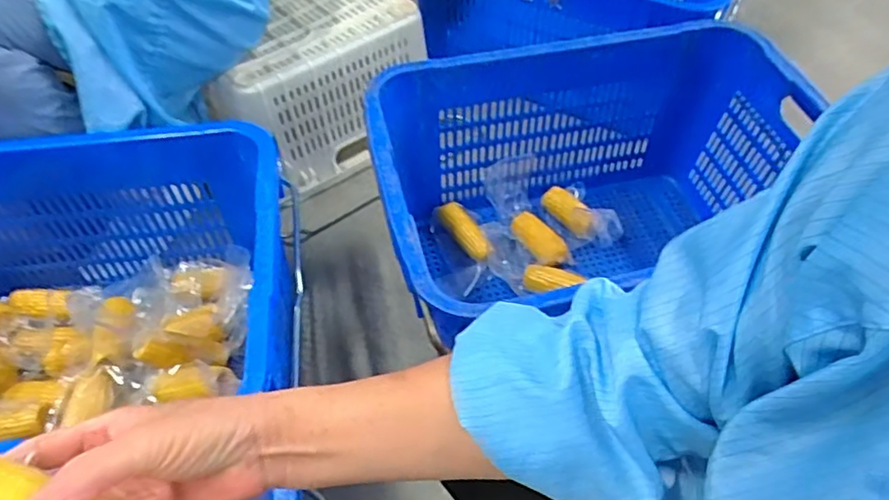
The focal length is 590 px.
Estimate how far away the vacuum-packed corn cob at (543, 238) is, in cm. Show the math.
Edges: (518, 214), (561, 264)
Physical span ≈ 10.9 cm
Apparent span = √((561 − 518)² + (264 − 214)²) = 66 px
Distance = focal length × physical span / apparent span = 590 × 10.9 / 66 = 97.4 cm
